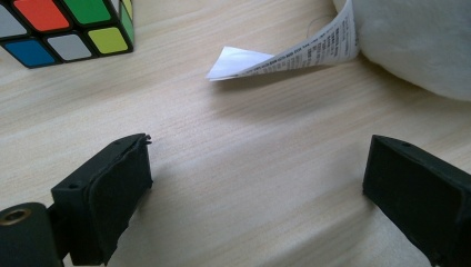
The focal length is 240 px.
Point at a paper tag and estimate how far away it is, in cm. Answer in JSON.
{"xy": [329, 48], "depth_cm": 10.7}
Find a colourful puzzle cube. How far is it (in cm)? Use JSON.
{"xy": [56, 31], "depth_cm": 11.0}
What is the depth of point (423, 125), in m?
0.11
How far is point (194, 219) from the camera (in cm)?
9.4
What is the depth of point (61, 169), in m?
0.10
